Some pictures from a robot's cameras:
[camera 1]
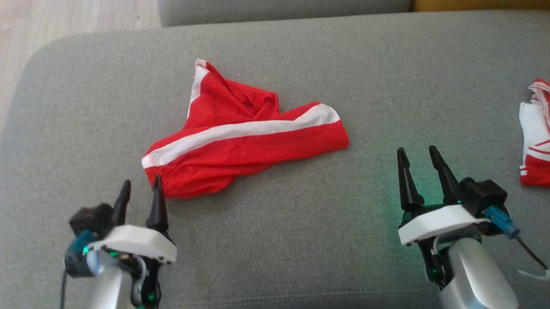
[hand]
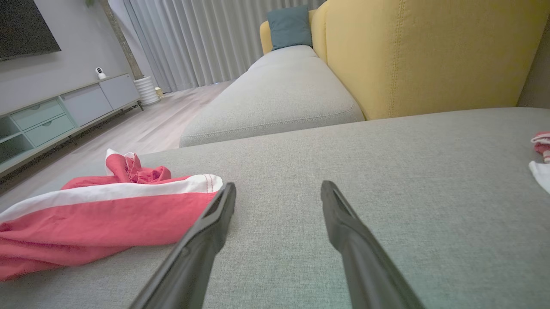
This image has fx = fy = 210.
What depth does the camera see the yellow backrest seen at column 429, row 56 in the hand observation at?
Somewhere near 0.404 m.
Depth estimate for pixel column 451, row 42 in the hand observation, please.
0.384 m or so.
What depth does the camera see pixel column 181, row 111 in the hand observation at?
2.382 m.
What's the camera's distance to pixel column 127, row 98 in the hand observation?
Roughly 2.654 m.
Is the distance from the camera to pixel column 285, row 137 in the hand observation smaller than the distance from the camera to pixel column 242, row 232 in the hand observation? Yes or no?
no
